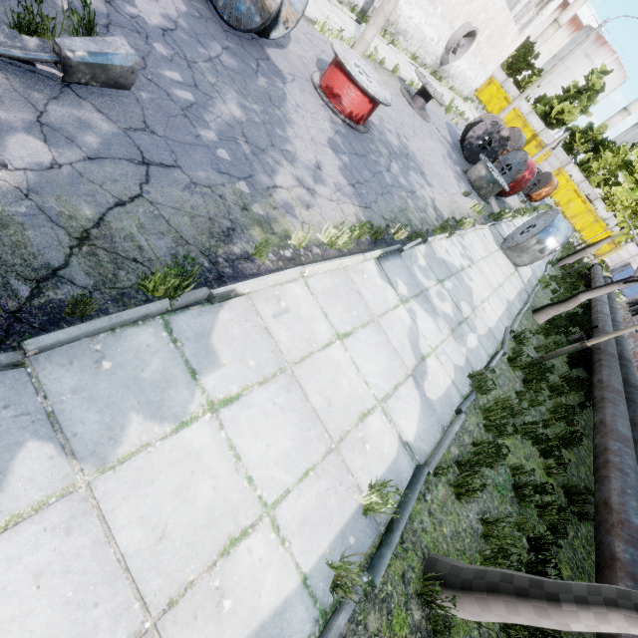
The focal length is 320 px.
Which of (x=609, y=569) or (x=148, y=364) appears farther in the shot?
(x=609, y=569)

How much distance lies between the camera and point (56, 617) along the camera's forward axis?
1820 millimetres

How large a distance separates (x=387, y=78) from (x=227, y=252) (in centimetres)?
1461

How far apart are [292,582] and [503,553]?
283cm

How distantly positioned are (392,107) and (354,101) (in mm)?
5153

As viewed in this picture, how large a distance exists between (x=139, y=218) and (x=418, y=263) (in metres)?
5.50

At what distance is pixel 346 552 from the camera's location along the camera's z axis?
3.03 meters

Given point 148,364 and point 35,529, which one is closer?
point 35,529

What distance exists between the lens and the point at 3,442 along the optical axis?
2.01 meters

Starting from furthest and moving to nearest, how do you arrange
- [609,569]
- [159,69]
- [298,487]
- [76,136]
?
[159,69] > [609,569] > [76,136] > [298,487]

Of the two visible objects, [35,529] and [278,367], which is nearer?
[35,529]

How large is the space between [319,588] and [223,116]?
20.4 feet

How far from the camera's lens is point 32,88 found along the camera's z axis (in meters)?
3.27

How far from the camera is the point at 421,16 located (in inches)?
720

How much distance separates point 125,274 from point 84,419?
1.32m

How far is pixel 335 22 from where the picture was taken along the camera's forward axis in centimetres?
1271

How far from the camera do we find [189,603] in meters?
2.19

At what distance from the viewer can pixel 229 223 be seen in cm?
409

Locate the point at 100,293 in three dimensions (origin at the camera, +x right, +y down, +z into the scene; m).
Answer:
(-1.89, -0.22, 2.76)

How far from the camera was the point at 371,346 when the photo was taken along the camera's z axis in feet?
15.4

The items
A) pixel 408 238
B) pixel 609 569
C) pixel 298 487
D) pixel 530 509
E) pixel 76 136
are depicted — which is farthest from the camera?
pixel 408 238

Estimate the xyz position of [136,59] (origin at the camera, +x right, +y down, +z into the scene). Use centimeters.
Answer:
(-220, -312, 383)

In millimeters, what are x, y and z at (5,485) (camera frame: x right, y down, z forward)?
(-1897, 1011, 1931)
